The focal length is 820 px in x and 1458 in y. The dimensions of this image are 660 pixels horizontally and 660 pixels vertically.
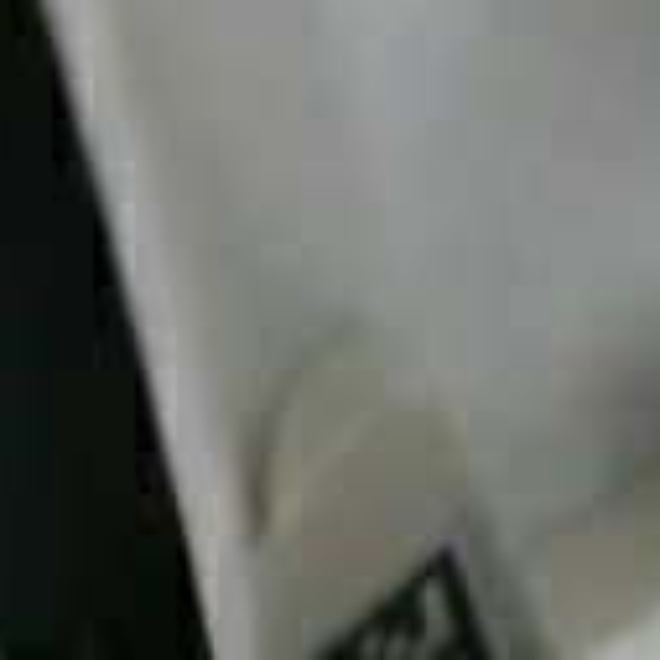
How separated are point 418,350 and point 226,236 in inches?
1.45

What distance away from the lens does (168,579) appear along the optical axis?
6.09 inches

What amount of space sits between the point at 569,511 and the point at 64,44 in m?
0.10

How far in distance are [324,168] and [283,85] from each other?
0.01 meters

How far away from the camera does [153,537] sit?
0.502ft

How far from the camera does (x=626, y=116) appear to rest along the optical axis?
0.15m

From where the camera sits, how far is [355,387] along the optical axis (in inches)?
5.52

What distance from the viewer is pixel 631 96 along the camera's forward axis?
0.484ft

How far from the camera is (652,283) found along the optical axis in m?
0.15

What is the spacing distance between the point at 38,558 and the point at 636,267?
0.11 m

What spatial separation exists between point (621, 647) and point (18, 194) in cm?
10.9

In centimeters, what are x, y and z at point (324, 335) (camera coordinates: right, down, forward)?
(-0.1, 0.1, 14.9)

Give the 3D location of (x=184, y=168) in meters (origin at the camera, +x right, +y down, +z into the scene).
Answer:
(-0.025, -0.015, 0.141)

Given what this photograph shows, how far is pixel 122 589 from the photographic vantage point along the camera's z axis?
15.4cm

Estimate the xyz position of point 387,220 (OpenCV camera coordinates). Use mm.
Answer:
(10, -11, 146)

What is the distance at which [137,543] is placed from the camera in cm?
15.3

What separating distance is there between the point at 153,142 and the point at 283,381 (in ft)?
0.11

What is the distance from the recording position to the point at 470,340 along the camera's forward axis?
0.499 ft
